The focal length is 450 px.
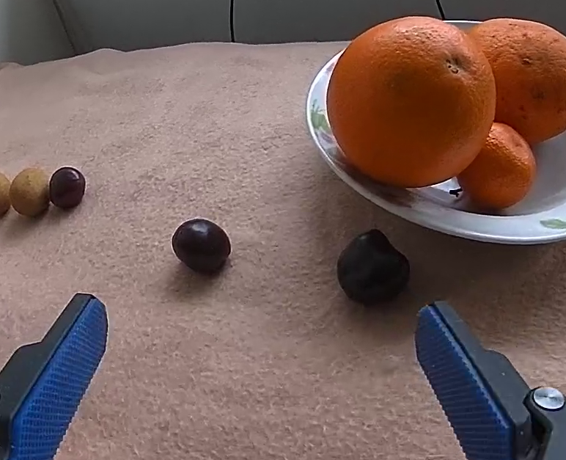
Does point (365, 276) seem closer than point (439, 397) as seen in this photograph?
No

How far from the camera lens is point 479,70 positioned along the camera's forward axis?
0.443 feet

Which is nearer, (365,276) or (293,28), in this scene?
(365,276)

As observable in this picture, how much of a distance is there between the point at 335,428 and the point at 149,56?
33.4cm

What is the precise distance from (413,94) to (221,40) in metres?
0.414

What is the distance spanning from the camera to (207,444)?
0.140 metres

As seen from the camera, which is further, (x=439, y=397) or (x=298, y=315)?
(x=298, y=315)

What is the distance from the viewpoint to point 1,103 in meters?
0.362

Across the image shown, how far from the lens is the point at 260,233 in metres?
0.208

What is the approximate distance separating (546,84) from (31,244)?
0.903ft

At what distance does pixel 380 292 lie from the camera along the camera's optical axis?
0.536ft

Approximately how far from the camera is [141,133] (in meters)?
0.275

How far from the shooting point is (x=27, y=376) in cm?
7.7

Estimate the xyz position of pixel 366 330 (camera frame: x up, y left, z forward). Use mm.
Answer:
(-38, -31, 165)

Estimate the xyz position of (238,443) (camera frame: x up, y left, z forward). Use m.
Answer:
(-0.072, 0.014, 0.140)

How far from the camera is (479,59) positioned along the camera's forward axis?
0.136 metres

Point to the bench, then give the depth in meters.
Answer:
(254, 453), 0.136 meters
